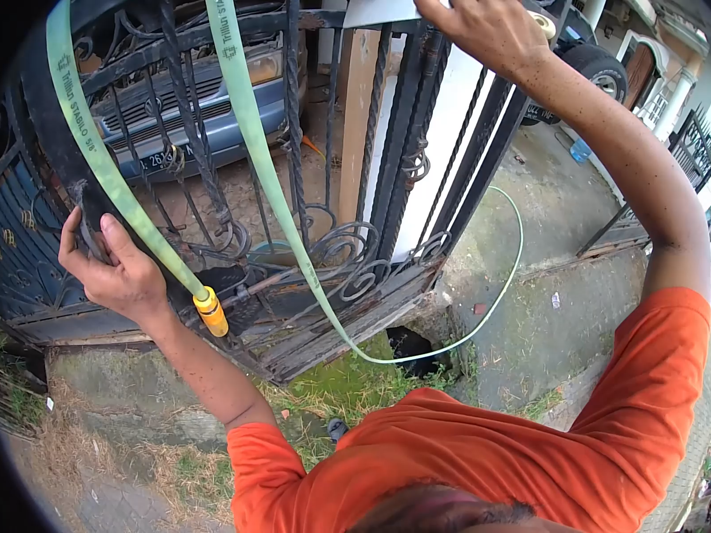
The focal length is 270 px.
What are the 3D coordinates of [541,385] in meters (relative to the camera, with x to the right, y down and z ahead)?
(1.249, 0.822, 1.410)

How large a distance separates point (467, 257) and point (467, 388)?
82.5cm

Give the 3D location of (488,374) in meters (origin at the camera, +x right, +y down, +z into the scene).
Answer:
(0.797, 0.665, 1.426)

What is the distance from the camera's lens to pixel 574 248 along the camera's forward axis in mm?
1850

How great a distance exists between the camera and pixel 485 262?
1.66 meters

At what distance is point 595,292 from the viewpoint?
1717 millimetres

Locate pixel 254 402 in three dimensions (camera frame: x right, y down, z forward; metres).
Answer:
(-0.152, 0.197, 0.345)

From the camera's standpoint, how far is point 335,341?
1.04m

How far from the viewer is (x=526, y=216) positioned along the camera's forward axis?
1.85 metres

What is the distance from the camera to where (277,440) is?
299 millimetres

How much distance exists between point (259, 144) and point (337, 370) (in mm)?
1422

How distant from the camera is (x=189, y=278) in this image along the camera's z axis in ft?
0.88

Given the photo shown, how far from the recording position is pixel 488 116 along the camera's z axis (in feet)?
1.79

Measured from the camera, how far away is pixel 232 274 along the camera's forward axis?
40.2 cm

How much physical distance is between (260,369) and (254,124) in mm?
711
